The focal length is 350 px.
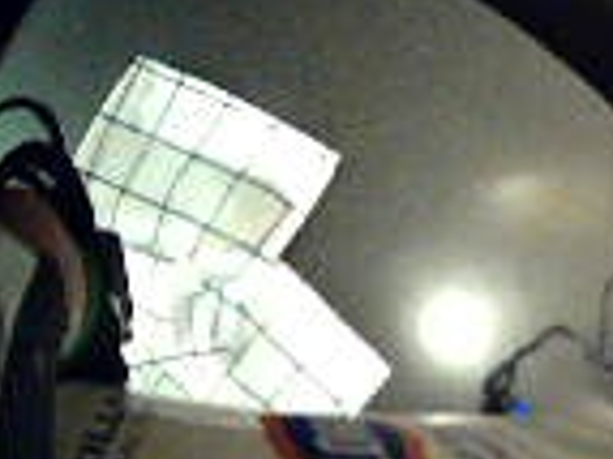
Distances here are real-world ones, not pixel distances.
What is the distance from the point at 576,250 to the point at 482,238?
0.160 metres

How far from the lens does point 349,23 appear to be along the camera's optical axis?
359 millimetres

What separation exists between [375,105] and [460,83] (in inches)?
4.24

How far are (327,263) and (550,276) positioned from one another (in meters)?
0.296

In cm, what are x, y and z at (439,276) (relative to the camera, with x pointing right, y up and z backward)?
(14.9, -5.3, -37.6)

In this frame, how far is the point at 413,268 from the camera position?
374mm

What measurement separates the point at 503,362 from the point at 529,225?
0.187 m

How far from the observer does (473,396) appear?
1.235ft

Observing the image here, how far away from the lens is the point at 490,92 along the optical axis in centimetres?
37.1

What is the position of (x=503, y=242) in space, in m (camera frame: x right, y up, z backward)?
(0.235, -0.011, -0.378)

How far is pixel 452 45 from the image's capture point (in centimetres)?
36.6

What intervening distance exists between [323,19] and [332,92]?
3.48 inches

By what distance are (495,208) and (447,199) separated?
0.210 ft

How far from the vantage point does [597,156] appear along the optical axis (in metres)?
0.378

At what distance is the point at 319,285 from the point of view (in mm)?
369

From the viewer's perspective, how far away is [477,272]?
0.377 meters

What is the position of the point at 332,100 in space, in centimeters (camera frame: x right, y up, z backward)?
(1.7, 13.3, -36.3)

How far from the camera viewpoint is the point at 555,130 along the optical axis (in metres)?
0.376
